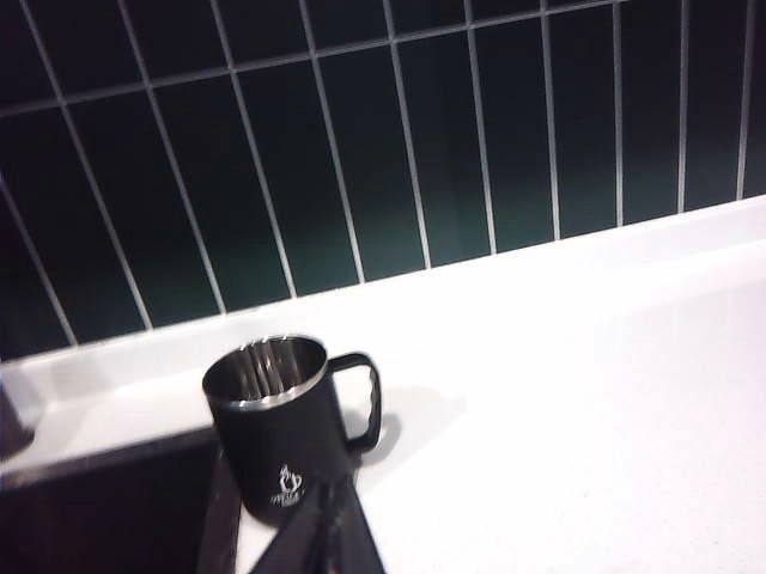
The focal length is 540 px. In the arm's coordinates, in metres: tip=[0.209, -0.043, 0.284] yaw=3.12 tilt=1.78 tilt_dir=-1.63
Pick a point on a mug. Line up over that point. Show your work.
Mug: pixel (279, 413)
Going straight down, the gripper lands: below the picture
Gap right in the picture: about -0.082 m
Gap up in the picture: about 0.208 m
Picture right, in the arm's axes = (cos(yaw), sin(yaw)) = (cos(3.12), sin(3.12)) = (-1.000, 0.022)
Picture up, in the arm's axes = (-sin(yaw), cos(yaw)) = (-0.022, -1.000)
Move = gap right * picture right + gap up * picture up = -0.082 * (-1.000, 0.022) + 0.208 * (-0.022, -1.000) = (0.077, -0.210) m
Goal = tip + move = (0.209, -0.043) + (0.077, -0.210) = (0.286, -0.253) m
Length of the move = sqrt(0.077^2 + (-0.210)^2) = 0.224 m
Lined up to begin with (within 0.02 m)? 0.224 >= 0.02, so no
